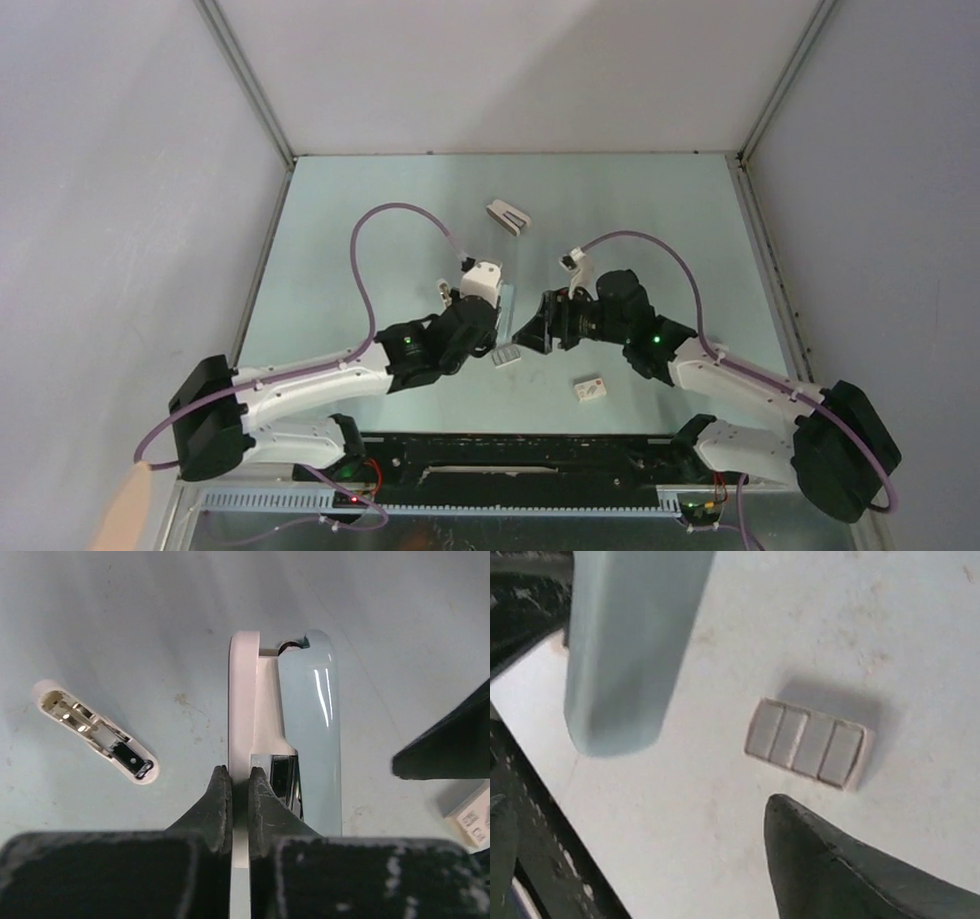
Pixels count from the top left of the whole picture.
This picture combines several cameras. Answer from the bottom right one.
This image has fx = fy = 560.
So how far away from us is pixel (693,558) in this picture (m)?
around 0.121 meters

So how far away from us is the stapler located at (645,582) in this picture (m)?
around 0.121 meters

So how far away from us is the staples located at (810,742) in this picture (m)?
around 0.263 meters

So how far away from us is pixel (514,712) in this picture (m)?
around 0.400 meters

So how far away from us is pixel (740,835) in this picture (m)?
around 0.291 meters

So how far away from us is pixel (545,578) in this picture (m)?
around 0.143 meters

